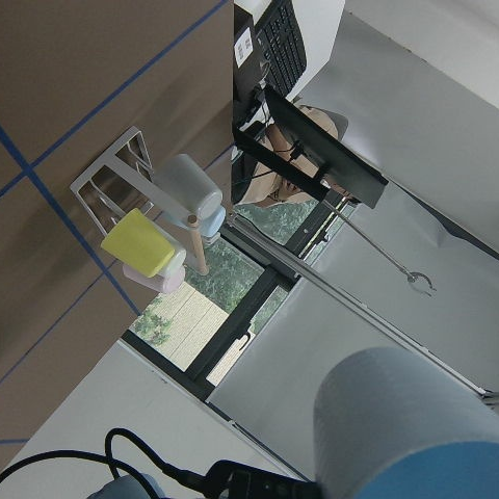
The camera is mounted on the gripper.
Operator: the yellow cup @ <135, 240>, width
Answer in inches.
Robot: About 3.3in across.
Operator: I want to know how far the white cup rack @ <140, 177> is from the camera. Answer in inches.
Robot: 27.0in, roughly.
